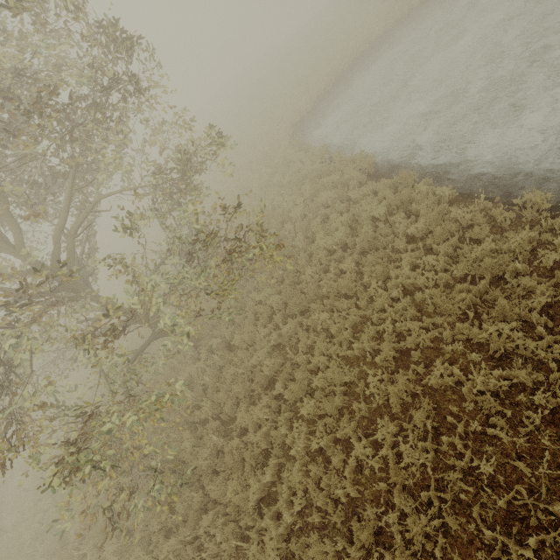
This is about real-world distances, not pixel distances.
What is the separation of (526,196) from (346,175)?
6143 millimetres

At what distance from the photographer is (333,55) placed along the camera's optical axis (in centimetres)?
1967

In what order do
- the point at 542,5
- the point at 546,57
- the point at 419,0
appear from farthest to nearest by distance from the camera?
the point at 419,0, the point at 542,5, the point at 546,57

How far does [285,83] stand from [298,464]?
90.8 ft

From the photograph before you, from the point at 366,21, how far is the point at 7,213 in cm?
2545

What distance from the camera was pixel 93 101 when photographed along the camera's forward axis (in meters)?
6.21

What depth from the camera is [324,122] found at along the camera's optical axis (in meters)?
16.0

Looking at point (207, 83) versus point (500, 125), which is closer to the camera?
point (500, 125)

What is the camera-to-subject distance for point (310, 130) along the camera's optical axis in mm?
16516

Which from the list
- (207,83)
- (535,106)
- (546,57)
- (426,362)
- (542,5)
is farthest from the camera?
(207,83)

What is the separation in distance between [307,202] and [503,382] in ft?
30.1

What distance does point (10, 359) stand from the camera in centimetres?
580

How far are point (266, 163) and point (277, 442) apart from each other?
14.8m

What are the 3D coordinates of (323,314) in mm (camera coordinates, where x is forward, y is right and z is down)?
(7688, 1189, 949)

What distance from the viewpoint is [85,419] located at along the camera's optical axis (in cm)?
495

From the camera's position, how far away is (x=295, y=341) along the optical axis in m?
8.47

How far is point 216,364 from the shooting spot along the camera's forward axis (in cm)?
985

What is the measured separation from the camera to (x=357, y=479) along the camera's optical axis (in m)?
5.67

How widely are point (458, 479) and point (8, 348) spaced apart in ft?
27.8

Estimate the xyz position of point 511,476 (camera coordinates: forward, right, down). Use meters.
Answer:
(4.46, 3.69, 3.13)

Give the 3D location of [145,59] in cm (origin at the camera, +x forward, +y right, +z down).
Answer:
(671, -322, -529)

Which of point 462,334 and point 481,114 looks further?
point 481,114

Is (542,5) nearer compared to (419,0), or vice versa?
(542,5)
